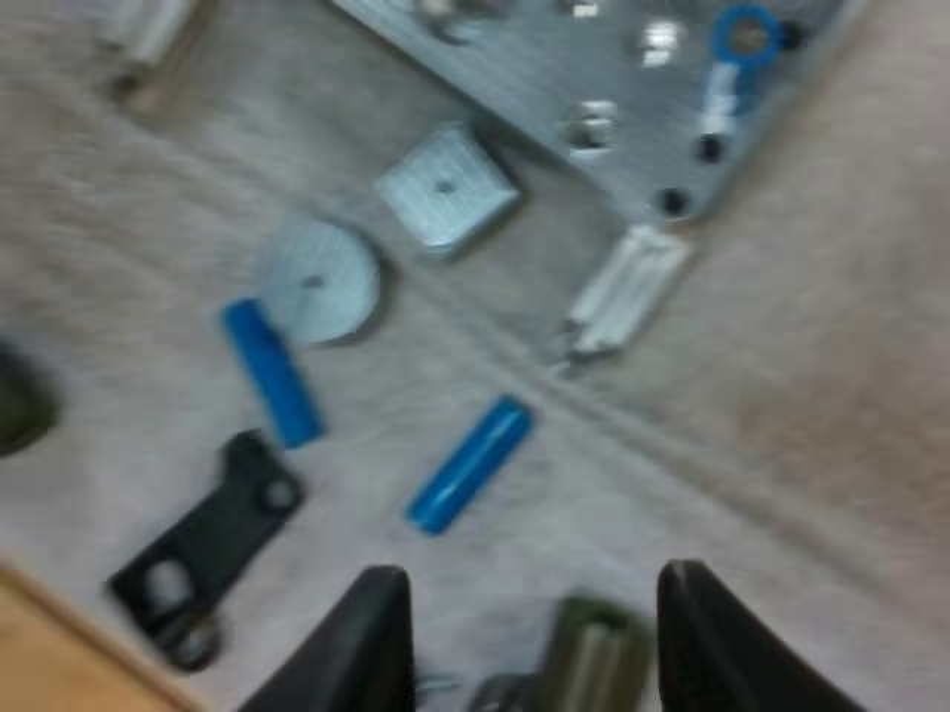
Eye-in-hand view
**Question:** Give the true size of the blue cylinder at (506, 423) along its longest axis.
Options: 3.8 cm | 6.4 cm
**Answer:** 6.4 cm

**Question:** Set the gripper width for the blue cylinder at (506, 423): how wide is it?
Options: 6.6 cm | 1.7 cm | 3.4 cm | 12.9 cm
**Answer:** 1.7 cm

**Question:** What's the depth to the blue cylinder at (506, 423)?
Options: 93.2 cm | 58.0 cm | 36.0 cm
**Answer:** 36.0 cm

